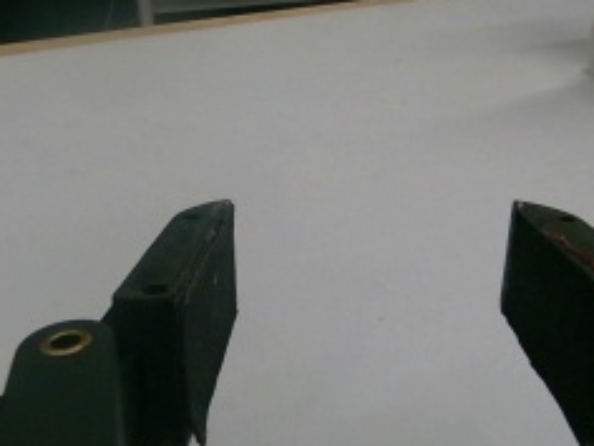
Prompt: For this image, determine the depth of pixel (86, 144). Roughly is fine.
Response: 0.33 meters

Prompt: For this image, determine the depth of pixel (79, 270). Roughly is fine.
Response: 0.25 meters

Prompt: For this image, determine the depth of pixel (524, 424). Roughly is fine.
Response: 0.19 meters

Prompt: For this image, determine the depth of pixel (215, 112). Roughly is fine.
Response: 0.36 meters

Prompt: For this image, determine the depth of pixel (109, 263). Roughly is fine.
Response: 0.25 meters

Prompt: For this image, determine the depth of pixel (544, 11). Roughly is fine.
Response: 0.55 meters

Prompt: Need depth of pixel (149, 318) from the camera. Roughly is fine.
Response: 0.07 meters

